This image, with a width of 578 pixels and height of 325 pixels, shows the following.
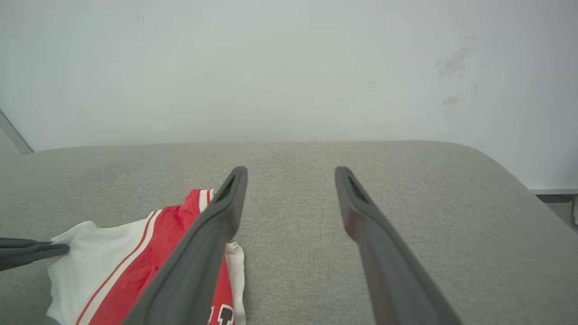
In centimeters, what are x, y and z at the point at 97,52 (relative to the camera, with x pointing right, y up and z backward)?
(-50.7, 28.7, -56.4)

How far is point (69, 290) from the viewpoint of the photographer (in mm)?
215

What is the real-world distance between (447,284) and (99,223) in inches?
16.66

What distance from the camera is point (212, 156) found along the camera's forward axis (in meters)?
0.42

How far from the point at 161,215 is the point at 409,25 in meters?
0.60

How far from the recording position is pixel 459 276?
0.21 metres

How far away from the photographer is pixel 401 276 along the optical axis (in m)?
0.06

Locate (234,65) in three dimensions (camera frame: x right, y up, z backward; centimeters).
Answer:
(-13.4, 23.8, -55.3)

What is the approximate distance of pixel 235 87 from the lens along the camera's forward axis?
58.3 centimetres

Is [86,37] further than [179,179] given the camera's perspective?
Yes

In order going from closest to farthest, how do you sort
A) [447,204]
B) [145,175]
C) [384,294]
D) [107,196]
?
[384,294] < [447,204] < [107,196] < [145,175]

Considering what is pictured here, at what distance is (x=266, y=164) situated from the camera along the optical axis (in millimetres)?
385

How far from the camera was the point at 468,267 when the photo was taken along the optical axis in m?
0.22

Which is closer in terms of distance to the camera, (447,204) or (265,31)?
(447,204)

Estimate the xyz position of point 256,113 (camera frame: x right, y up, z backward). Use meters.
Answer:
(-0.086, 0.130, -0.619)

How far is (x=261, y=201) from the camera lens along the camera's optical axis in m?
0.31

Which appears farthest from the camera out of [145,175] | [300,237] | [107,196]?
[145,175]

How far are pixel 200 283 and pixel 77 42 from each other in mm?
804

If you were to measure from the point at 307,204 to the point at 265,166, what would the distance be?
117 millimetres

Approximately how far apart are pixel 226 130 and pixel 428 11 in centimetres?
57.2

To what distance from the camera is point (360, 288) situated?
208 millimetres

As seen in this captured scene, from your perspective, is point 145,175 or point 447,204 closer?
point 447,204

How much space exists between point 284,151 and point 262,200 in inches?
5.54
